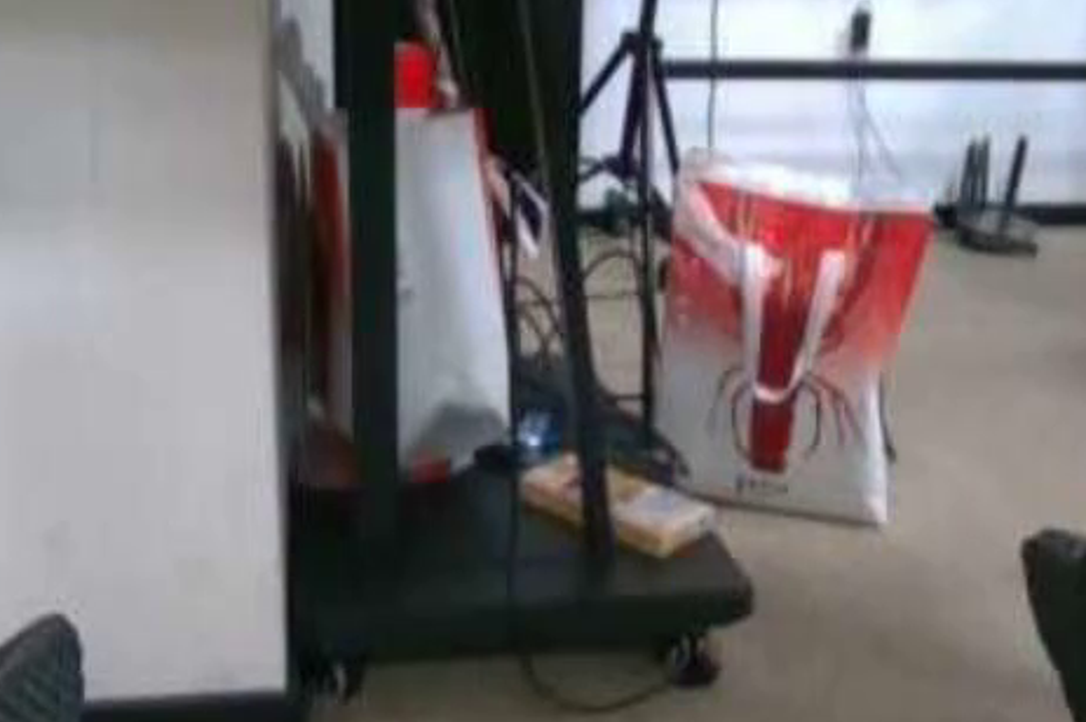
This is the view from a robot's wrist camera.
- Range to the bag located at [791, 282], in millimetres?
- The camera is 1295 mm from the bag located at [791, 282].
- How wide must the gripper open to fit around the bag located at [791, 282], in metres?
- Around 0.253 m, I'd say.
